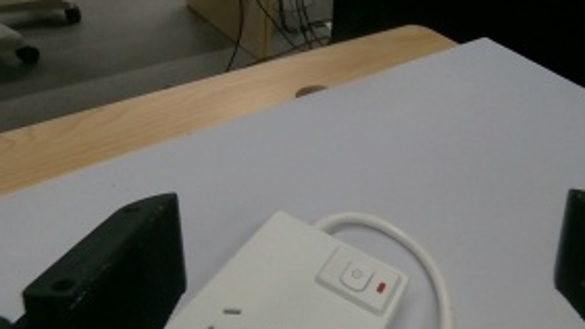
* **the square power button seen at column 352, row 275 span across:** 0.036 m
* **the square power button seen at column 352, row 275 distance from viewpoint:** 0.232 m
